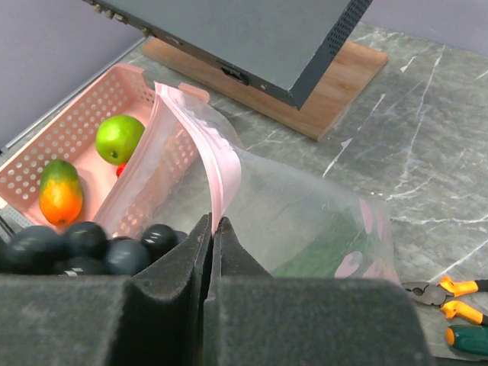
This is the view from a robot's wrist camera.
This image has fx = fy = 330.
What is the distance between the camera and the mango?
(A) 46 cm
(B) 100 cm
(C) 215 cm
A
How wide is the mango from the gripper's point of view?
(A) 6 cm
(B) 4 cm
A
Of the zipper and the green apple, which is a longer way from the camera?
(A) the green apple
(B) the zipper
A
